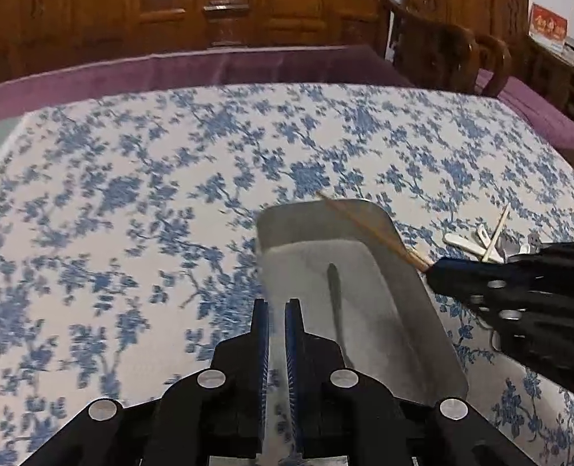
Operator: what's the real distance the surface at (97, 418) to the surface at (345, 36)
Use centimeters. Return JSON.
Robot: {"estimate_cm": 135.5}
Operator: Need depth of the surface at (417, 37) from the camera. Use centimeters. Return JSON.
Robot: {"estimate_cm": 92.6}
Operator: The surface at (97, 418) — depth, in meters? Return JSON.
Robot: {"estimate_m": 0.062}
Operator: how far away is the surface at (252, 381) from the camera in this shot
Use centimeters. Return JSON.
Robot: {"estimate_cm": 8.4}
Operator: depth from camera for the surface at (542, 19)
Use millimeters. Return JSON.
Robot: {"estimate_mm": 1161}
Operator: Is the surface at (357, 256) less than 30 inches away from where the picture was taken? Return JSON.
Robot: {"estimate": true}
